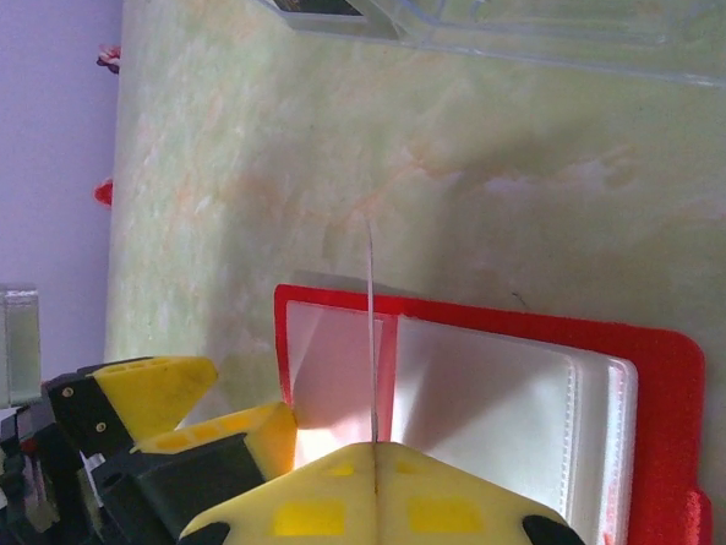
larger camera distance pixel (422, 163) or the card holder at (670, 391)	pixel (422, 163)
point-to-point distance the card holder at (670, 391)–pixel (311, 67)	19 centimeters
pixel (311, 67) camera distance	22 centimeters
